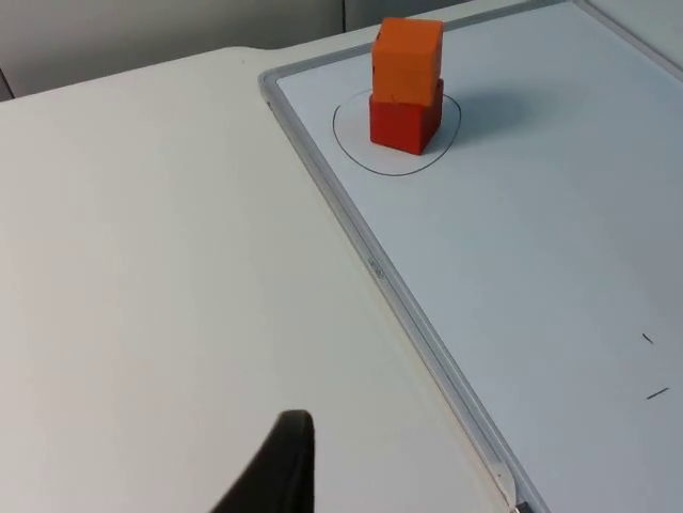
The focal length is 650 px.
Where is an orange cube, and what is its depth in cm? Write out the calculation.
Position in the image: (407, 48)
Edge pixels: (372, 59), (440, 64)
Apparent size = sqrt((440 - 372)**2 + (64 - 59)**2) = 68 px
Actual size ~ 5.5 cm
Depth = focal length * actual size / apparent size = 650 * 5.5 / 68 = 52.6 cm
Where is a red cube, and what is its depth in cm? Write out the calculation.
Position in the image: (403, 127)
Edge pixels: (370, 117), (441, 117)
Apparent size = 441 - 370 = 71 px
Actual size ~ 6.7 cm
Depth = focal length * actual size / apparent size = 650 * 6.7 / 71 = 61.3 cm
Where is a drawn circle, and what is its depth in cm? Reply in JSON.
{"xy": [385, 160], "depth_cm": 59.1}
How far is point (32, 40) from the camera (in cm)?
71.7
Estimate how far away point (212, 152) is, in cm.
62.0
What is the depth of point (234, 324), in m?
0.485
